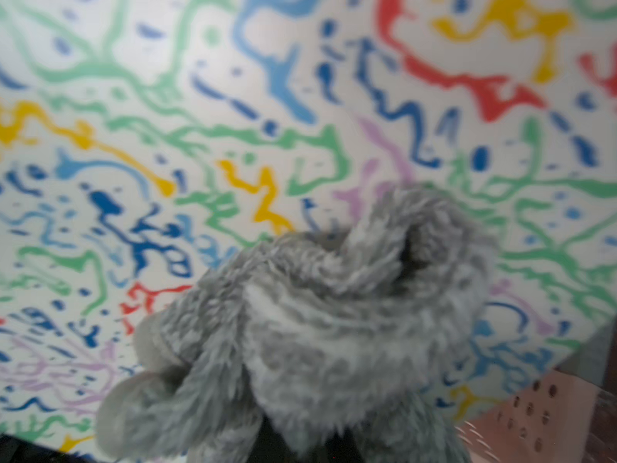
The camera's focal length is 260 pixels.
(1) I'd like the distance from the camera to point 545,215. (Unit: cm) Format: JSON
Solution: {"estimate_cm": 6.8}
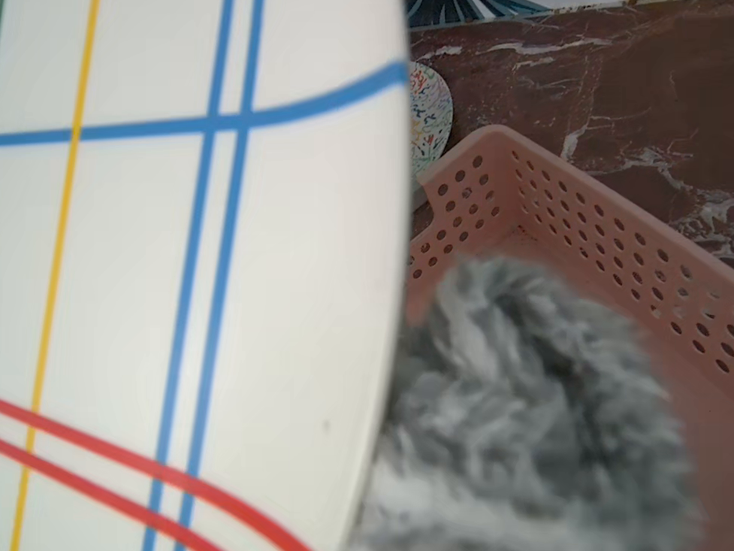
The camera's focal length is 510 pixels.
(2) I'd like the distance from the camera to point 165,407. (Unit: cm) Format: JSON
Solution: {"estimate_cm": 8.5}
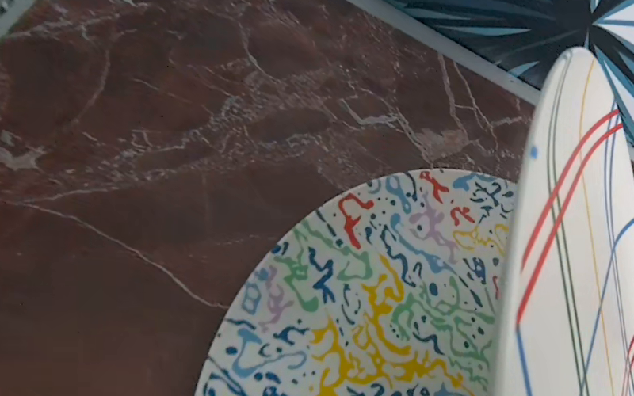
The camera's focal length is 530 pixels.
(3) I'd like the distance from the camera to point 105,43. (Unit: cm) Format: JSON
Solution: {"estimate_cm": 29.1}
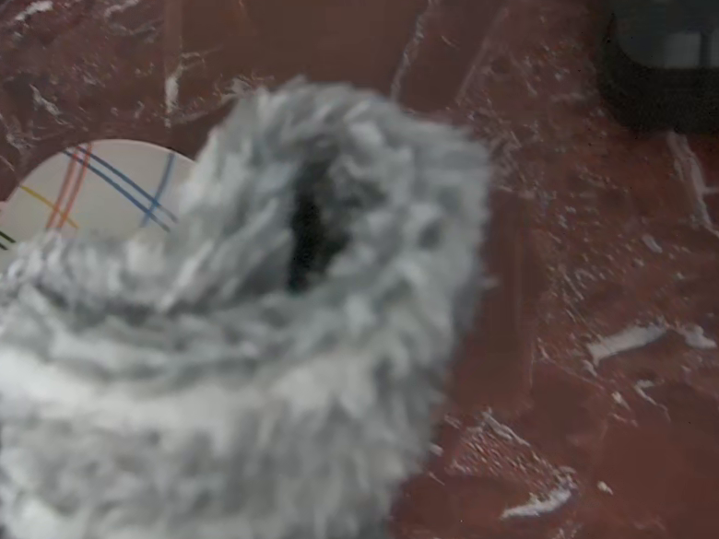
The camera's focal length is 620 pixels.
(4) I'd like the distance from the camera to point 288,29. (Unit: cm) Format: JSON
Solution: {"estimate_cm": 47.6}
